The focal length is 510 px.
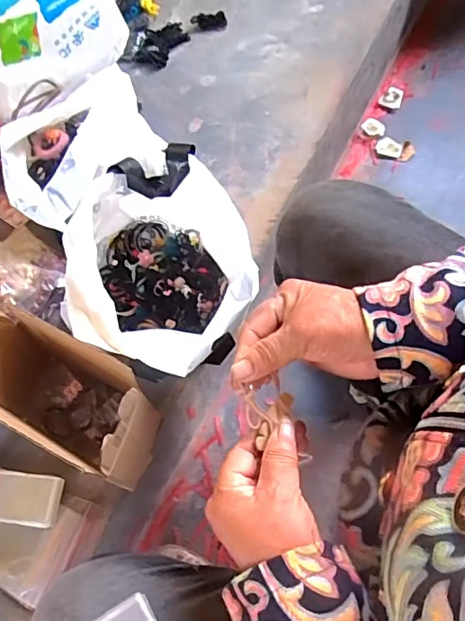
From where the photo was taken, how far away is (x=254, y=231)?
0.806 meters

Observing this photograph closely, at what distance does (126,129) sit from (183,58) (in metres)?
0.262

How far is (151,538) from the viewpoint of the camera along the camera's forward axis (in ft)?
2.603

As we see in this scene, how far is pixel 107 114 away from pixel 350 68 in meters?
0.449

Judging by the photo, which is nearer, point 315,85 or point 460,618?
point 460,618

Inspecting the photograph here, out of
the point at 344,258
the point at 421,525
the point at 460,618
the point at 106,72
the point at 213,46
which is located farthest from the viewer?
the point at 213,46

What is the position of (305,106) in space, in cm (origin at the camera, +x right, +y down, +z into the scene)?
(12.4, -35.2, 91.4)

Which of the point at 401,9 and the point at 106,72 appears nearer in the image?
the point at 106,72

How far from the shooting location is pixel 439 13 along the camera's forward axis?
1.197 m

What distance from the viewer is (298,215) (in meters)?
0.499

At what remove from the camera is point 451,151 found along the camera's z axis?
1.098 meters

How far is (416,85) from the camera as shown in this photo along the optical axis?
1183 mm

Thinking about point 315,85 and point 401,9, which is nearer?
point 315,85

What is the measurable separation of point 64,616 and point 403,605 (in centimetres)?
25.4

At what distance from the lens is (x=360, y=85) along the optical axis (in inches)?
39.36

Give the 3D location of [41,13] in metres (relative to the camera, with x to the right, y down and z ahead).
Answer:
(-0.331, -0.510, 0.887)

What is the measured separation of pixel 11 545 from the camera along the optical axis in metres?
0.624

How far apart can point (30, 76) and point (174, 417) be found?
0.644 metres

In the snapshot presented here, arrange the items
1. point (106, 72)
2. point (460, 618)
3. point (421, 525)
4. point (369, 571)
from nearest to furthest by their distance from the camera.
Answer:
point (460, 618), point (421, 525), point (369, 571), point (106, 72)

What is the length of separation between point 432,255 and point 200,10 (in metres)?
0.825

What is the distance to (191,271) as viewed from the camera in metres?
0.737

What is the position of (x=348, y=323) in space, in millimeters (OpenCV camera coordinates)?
(74, 9, 334)

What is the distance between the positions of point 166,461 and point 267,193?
456 mm
